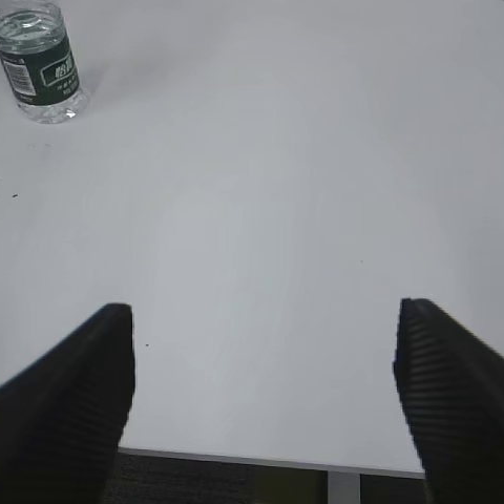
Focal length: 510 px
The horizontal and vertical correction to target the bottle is nineteen centimetres to the left and five centimetres up.
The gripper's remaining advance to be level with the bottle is thirty-five centimetres.
